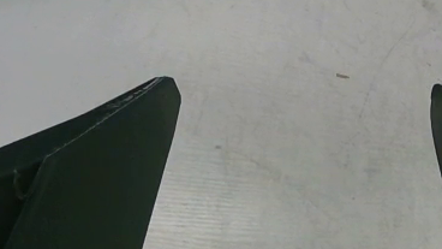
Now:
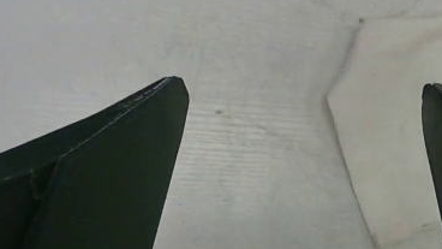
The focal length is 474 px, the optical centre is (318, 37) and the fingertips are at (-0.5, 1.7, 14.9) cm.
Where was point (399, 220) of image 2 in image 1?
[369, 245]
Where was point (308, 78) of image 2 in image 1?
[293, 121]
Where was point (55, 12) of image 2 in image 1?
[78, 55]
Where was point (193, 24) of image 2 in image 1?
[199, 72]
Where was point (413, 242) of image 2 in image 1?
out of view
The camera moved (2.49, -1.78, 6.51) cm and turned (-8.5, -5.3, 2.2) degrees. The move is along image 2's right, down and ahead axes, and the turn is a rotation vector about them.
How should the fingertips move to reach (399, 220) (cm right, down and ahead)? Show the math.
In image 1: (369, 245)
Lens distortion: small
Without the rotation = (369, 245) rotated by (8.5, 5.3, -2.2) degrees = (417, 165)
Disparity in y = 165 - 220 = -55 px
Pixels from centre = 165 - 37 = 128 px
Depth = (focal length × move down - pixels from centre × move ahead) / disparity = (474 × (-1.78) - 128 × 6.51) / (-55) = (-843.72 - 833.28) / (-55) = -1677 / (-55) = 30.5 cm
Right of the camera = (x - centre x) × depth / focal length = (399 - 318) × 30.5 / 474 = 5.2 cm
Down from the camera = (y - centre y) × depth / focal length = (220 - 37) × 30.5 / 474 = 11.8 cm
From the fingertips = (right, down, depth) - fingertips = (5.2, 11.8, 30.5) - (-0.5, 1.7, 14.9) = (5.7, 10.1, 15.6) cm
Would closing now pinch that exact spot? no
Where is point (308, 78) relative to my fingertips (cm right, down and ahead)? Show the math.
In image 1: (293, 121)
Lens distortion: small
Without the rotation = (293, 121) rotated by (8.5, 5.3, -2.2) degrees = (339, 50)
Disparity in x = 339 - 308 = 31 px
Pixels from centre = 339 - 318 = 21 px
Depth = (focal length × move right - pixels from centre × move ahead) / disparity = (474 × 2.49 - 21 × 6.51) / 31 = (1180.26 - 136.71) / 31 = 1043.55 / 31 = 33.7 cm
Right of the camera = (x - centre x) × depth / focal length = (308 - 318) × 33.7 / 474 = -0.7 cm
Down from the camera = (y - centre y) × depth / focal length = (78 - 37) × 33.7 / 474 = 2.9 cm
From the fingertips = (right, down, depth) - fingertips = (-0.7, 2.9, 33.7) - (-0.5, 1.7, 14.9) = (-0.2, 1.2, 18.8) cm
Would closing now pinch that exact spot? no
